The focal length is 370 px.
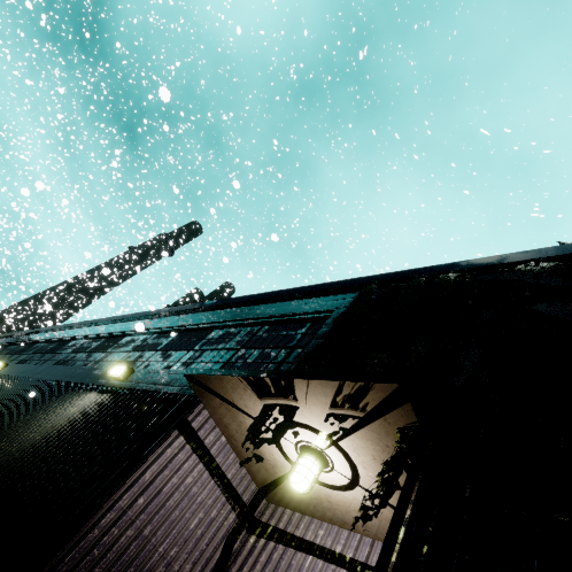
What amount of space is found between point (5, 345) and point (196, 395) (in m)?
18.6

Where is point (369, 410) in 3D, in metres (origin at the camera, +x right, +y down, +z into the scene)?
(0.73, 1.10, 3.15)

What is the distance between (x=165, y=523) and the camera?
4.34m

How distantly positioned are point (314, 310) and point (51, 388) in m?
6.51

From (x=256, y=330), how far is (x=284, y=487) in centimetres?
267

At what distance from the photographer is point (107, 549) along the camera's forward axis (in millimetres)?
3855

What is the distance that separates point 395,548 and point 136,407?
14.9 feet

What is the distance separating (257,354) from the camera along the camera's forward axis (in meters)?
5.82

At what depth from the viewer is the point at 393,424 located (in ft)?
10.1

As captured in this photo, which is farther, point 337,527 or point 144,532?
point 337,527

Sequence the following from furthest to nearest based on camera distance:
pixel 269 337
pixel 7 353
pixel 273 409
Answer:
pixel 7 353, pixel 269 337, pixel 273 409

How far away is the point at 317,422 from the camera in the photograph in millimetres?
3675

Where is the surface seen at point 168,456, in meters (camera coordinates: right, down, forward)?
(-1.42, 2.08, 4.47)

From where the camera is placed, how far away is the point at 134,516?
4100mm

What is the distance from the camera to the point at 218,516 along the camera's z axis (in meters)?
4.88

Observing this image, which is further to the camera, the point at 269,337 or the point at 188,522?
the point at 269,337

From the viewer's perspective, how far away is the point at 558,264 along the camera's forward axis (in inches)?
158

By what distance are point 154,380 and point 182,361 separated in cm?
74

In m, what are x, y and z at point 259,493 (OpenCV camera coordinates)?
(-0.40, 3.10, 5.43)

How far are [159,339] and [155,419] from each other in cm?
395

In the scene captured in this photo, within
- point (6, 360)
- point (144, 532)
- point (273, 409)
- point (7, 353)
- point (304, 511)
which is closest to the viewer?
point (273, 409)

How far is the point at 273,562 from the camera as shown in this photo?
463 centimetres

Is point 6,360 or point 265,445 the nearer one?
point 265,445
